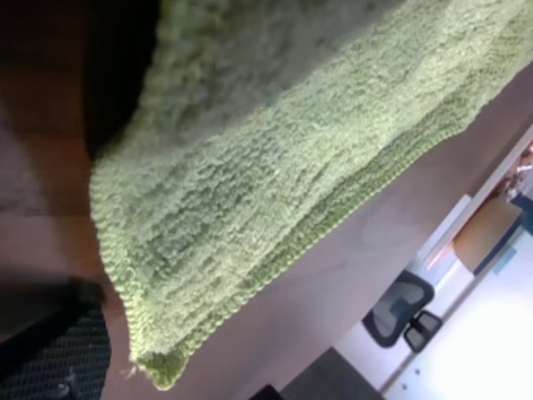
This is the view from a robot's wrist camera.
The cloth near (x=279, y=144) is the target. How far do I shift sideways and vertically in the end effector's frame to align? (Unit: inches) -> left by 0.3, up by 0.9
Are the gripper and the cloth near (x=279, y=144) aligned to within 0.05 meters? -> yep
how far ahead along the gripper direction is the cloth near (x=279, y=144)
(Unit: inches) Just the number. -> 1.0
